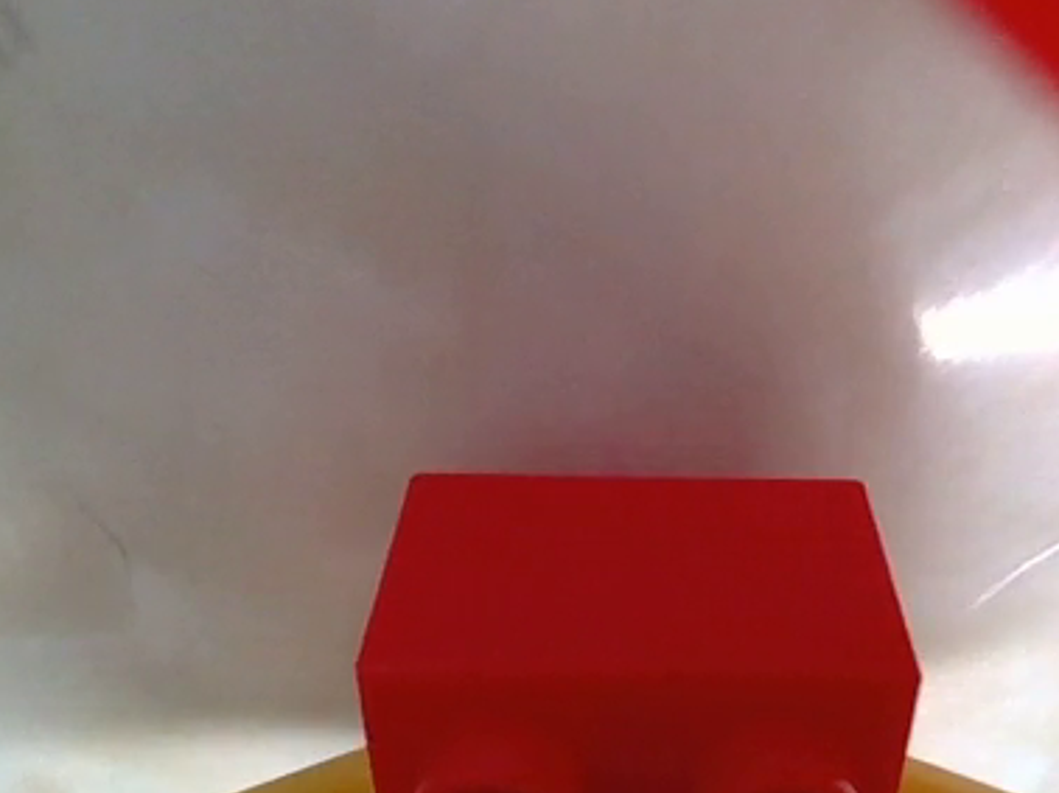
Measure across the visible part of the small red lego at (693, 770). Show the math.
Actual span ≈ 3.2 cm
Endpoints: (374, 770), (900, 770)
Apparent span = 900 - 374 = 526 px
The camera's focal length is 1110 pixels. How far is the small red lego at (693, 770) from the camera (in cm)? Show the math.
Depth = focal length · actual span / apparent span = 1110 · 3.2 / 526 = 6.8 cm
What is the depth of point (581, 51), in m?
0.074
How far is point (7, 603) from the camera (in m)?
0.093
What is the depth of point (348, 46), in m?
0.073
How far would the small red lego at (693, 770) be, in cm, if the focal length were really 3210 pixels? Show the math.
Depth = focal length · actual span / apparent span = 3210 · 3.2 / 526 = 19.5 cm
